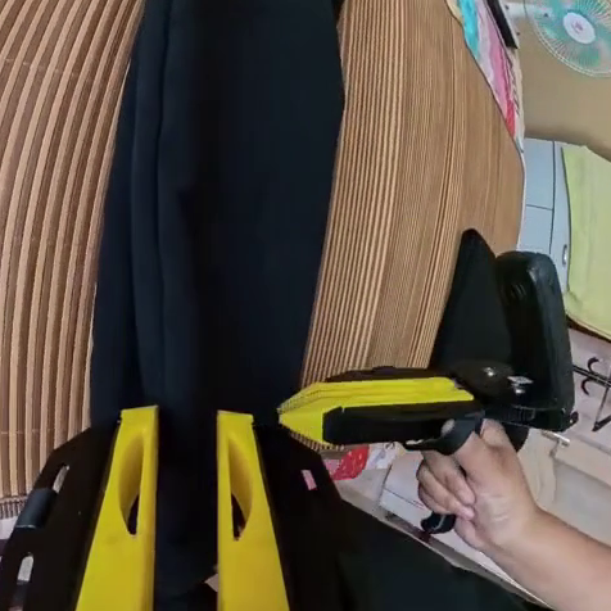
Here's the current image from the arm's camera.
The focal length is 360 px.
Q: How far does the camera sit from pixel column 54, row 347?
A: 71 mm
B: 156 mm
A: B: 156 mm
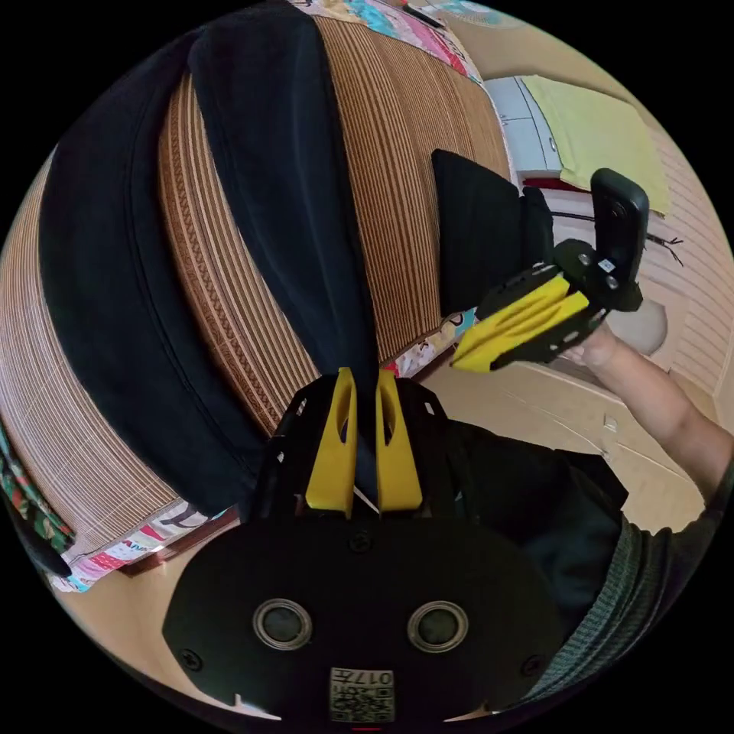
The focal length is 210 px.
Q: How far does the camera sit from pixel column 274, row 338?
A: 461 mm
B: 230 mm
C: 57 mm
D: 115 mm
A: B: 230 mm
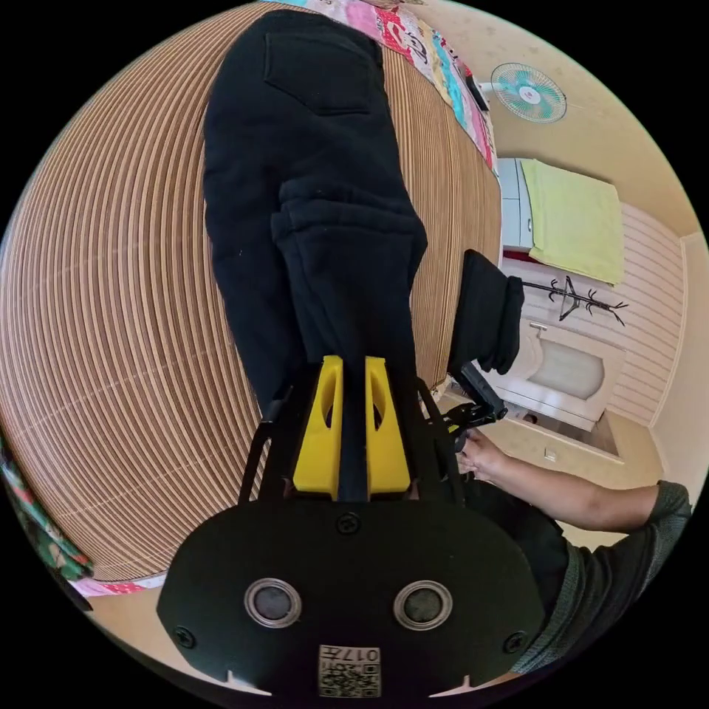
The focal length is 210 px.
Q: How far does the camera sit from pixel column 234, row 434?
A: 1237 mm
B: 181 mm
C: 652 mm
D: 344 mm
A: B: 181 mm
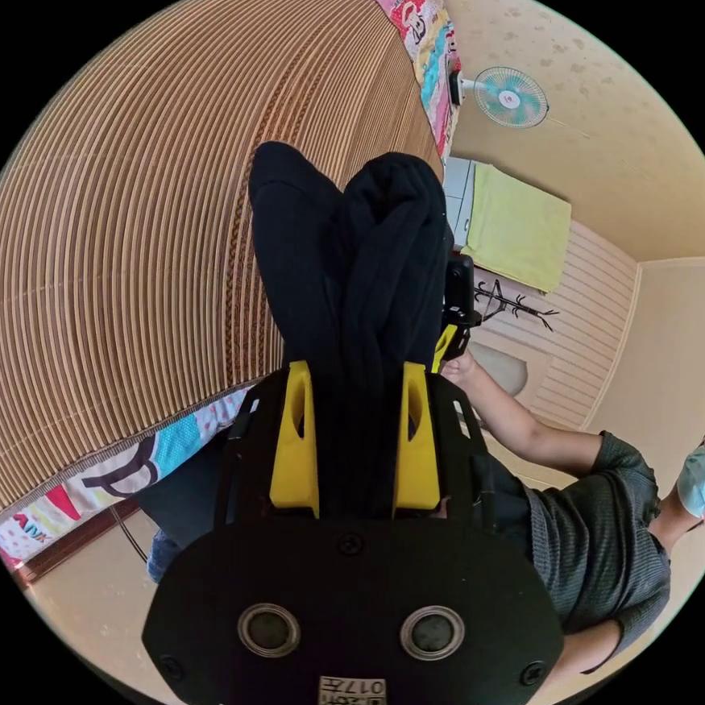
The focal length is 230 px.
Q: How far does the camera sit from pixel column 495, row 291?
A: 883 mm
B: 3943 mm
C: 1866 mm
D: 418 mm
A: C: 1866 mm
